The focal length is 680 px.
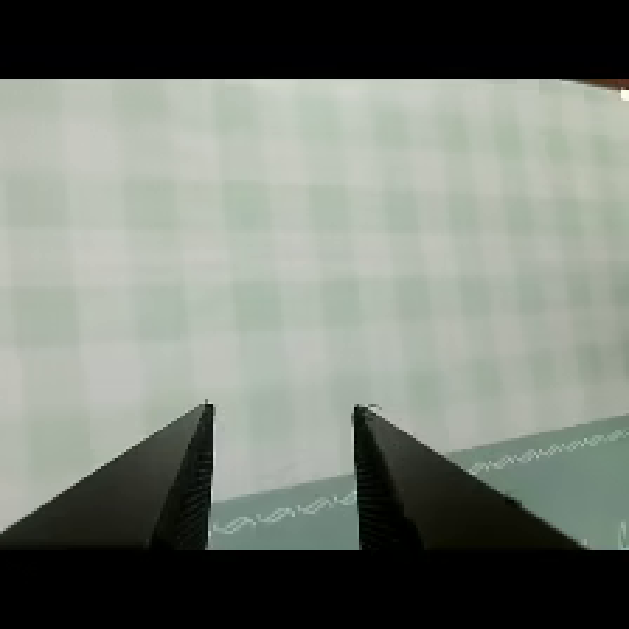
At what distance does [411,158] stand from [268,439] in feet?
0.935

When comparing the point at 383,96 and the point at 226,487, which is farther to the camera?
the point at 383,96

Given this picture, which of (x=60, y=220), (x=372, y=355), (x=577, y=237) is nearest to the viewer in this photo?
(x=60, y=220)

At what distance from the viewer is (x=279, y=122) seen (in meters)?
0.538

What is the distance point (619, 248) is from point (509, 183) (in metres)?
0.172

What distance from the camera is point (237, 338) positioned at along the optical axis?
0.498 meters

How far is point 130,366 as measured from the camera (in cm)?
45.5

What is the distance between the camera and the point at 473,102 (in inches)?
25.68

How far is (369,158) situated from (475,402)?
23.7cm

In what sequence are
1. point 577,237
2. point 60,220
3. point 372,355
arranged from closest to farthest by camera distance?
point 60,220 < point 372,355 < point 577,237

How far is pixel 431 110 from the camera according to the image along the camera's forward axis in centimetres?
62.2

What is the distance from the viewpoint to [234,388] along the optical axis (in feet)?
1.611

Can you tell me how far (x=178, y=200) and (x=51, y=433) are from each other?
0.184m

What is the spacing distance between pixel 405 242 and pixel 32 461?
13.76 inches

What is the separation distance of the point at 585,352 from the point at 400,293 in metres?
0.241

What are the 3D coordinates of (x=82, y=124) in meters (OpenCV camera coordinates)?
(-0.143, -0.136, 0.458)

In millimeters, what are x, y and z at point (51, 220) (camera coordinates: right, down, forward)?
(-158, -69, 441)

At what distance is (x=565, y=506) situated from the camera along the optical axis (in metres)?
0.650

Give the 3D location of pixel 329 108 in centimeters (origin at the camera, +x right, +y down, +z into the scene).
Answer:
(3.1, -18.2, 56.5)

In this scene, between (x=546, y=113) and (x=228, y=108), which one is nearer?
(x=228, y=108)

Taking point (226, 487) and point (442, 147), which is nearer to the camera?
point (226, 487)

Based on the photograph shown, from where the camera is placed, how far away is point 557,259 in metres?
0.685

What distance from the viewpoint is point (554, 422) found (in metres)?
0.655
